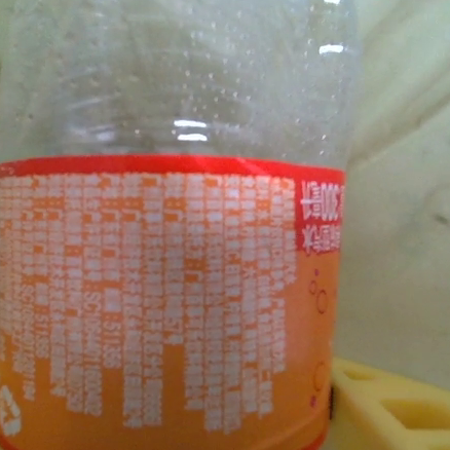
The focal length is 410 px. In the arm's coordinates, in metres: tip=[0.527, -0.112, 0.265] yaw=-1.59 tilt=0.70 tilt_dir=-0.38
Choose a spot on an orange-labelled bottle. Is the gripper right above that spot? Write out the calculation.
Orange-labelled bottle: pixel (166, 314)
Spot straight below the gripper: (172, 371)
Error right in the image ≈ -0.012 m
Error up in the image ≈ 0.014 m
Image right, in the arm's axes = (cos(yaw), sin(yaw)) = (cos(-1.59), sin(-1.59)) = (-0.019, -1.000)
Image up, in the arm's axes = (-sin(yaw), cos(yaw)) = (1.000, -0.019)
Move = error right × image right + error up × image up = -0.012 × (-0.019, -1.000) + 0.014 × (1.000, -0.019) = (0.014, 0.012) m
New position = tip + move = (0.527, -0.112) + (0.014, 0.012) = (0.541, -0.100) m
Length of the move = √(0.014² + 0.012²) = 0.018 m
Lined up (within 0.02 m)? 0.018 < 0.02, so yes
